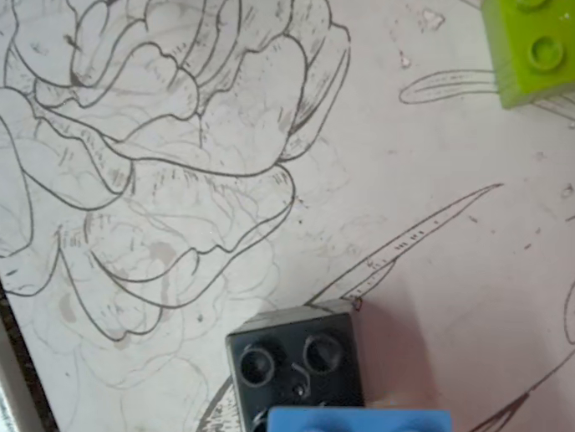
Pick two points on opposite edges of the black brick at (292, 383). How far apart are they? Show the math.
Physical size ≈ 3.1 cm
Endpoints: (235, 392), (360, 373)
Apparent size = √((360 − 235)² + (392 − 373)²) = 126 px
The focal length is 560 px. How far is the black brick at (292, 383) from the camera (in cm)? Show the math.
Depth = focal length × physical size ÷ apparent size = 560 × 3.1 ÷ 126 = 13.8 cm
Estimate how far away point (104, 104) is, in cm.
17.6
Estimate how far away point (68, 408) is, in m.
0.180
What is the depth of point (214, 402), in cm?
17.9
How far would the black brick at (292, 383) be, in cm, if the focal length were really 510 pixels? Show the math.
Depth = focal length × physical size ÷ apparent size = 510 × 3.1 ÷ 126 = 12.5 cm
